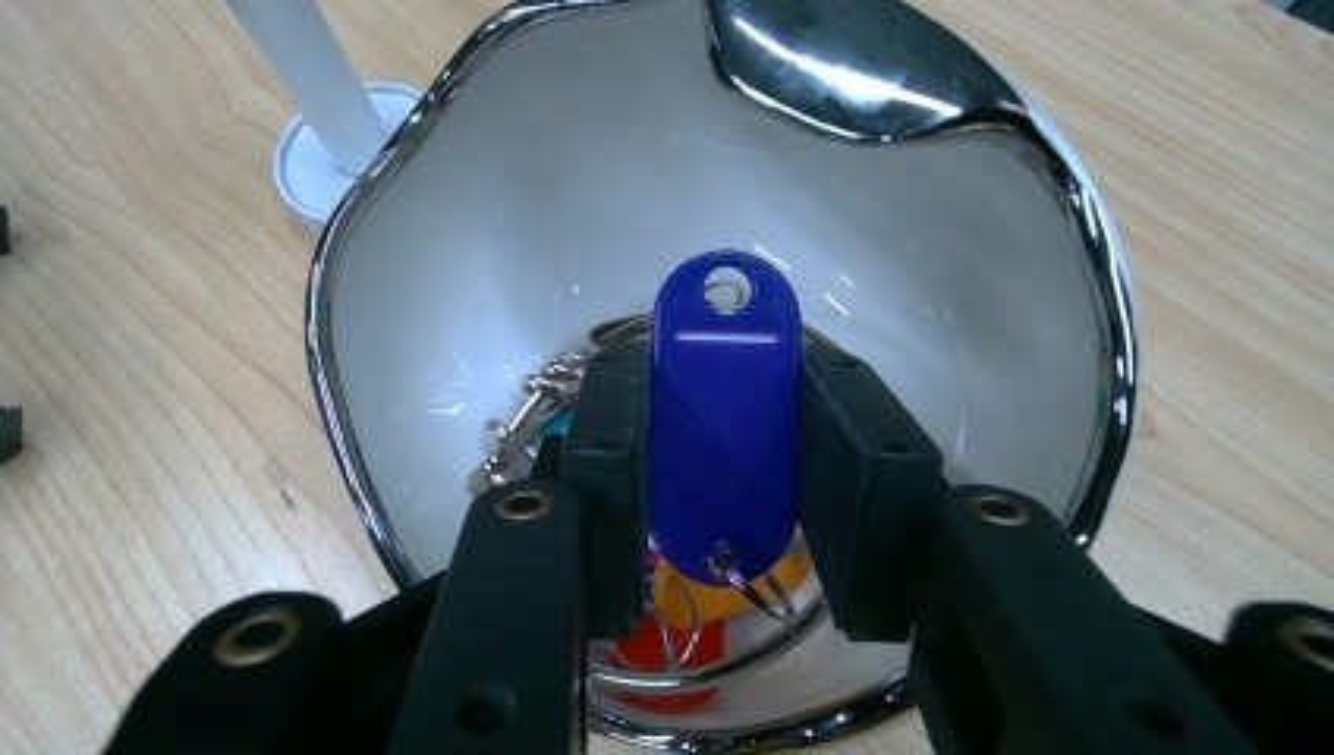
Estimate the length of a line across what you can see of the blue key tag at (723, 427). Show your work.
Real span ~ 5.3 cm
Edge pixels: (720, 580), (727, 253)
Span in pixels = sqrt((727 - 720)**2 + (580 - 253)**2) = 327 px
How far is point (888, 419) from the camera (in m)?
0.082
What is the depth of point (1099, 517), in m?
0.091
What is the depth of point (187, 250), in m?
0.227
